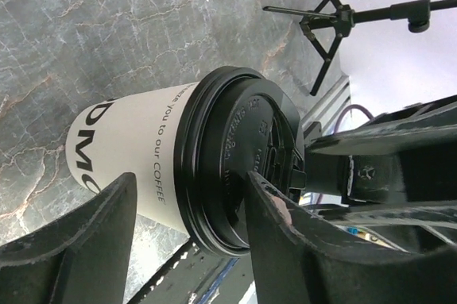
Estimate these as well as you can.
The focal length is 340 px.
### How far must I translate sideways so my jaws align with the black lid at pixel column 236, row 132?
Just about 2.0 cm to the right.

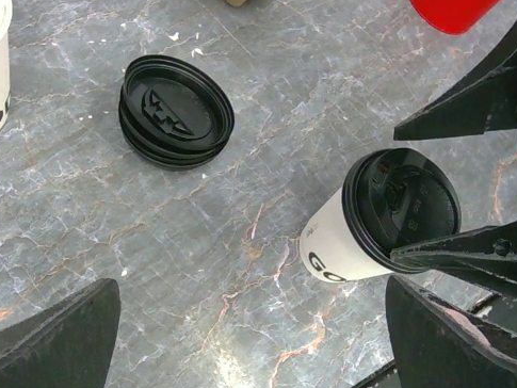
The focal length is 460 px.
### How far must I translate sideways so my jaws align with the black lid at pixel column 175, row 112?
Just about 6.2 cm to the left.

